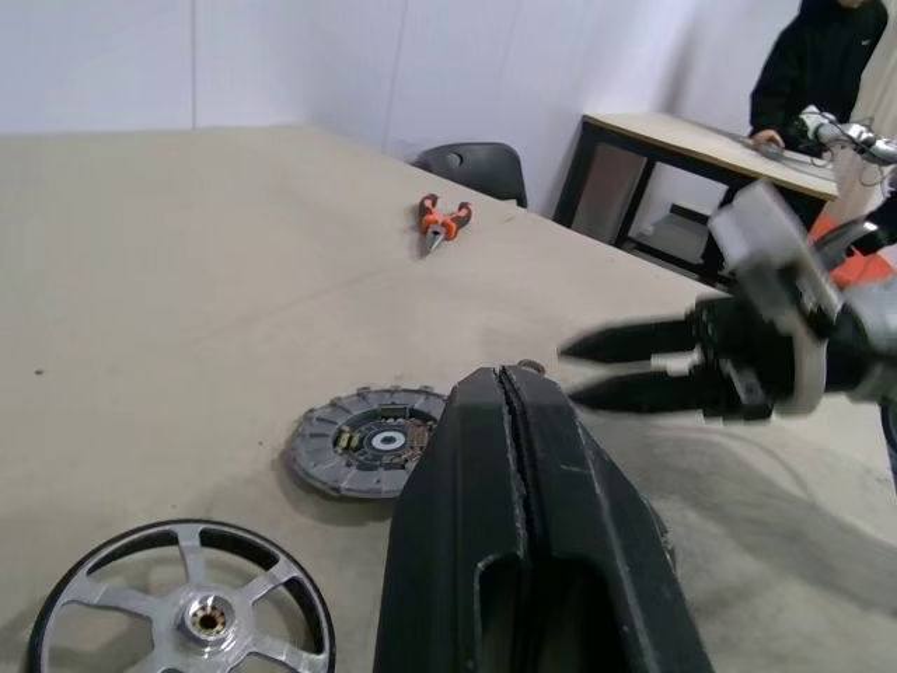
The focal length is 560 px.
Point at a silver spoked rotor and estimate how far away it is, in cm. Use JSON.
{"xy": [203, 623], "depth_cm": 15.8}
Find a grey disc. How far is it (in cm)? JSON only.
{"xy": [356, 447], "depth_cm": 23.9}
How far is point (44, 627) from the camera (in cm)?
15.4
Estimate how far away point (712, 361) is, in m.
0.259
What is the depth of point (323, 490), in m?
0.230
